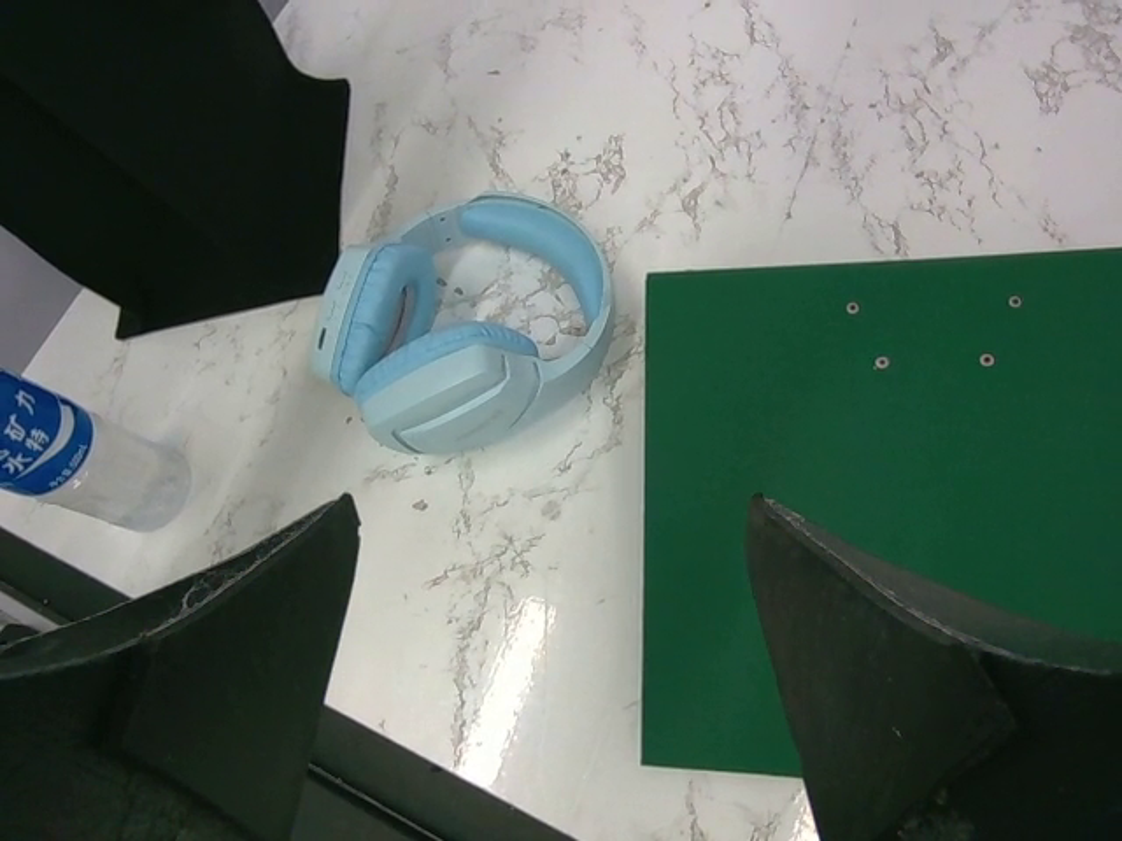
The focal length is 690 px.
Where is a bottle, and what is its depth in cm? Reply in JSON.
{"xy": [67, 456], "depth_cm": 42.1}
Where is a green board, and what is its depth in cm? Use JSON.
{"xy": [930, 407], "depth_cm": 36.9}
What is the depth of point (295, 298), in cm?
57.1
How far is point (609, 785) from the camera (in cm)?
38.3
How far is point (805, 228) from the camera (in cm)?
49.5
